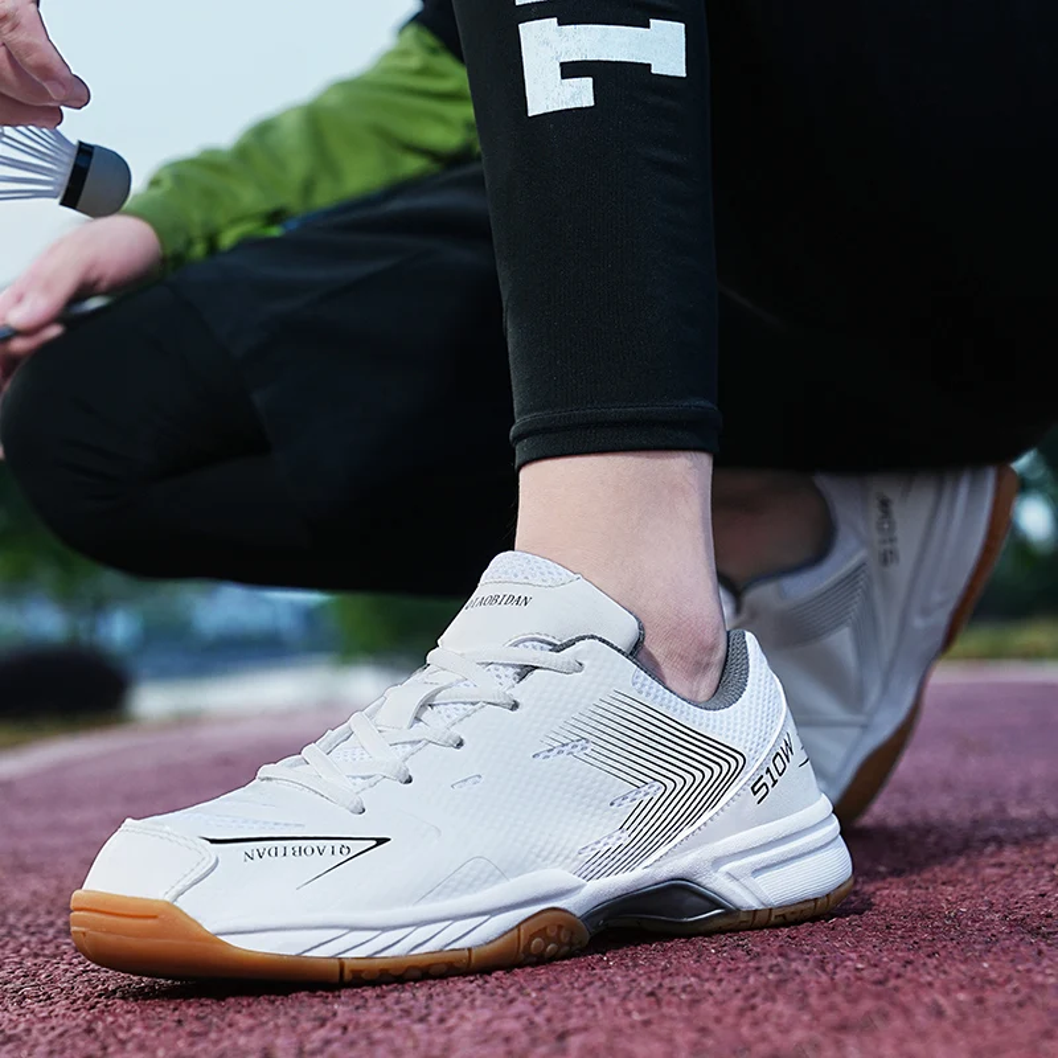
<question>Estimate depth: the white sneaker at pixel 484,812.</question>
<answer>Depth: 28.1 in.</answer>
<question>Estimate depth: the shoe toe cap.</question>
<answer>Depth: 26.7 in.</answer>
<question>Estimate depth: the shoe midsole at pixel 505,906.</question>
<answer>Depth: 27.7 in.</answer>
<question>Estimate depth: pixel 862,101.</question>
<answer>Depth: 33.6 in.</answer>
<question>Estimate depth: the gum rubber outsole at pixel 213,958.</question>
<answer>Depth: 26.4 in.</answer>
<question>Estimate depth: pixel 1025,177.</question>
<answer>Depth: 34.2 in.</answer>
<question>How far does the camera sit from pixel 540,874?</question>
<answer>Pixel 540,874 sits about 28.0 in away.</answer>
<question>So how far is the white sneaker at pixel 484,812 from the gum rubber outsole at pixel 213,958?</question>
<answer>Best guess: 4.3 in.</answer>
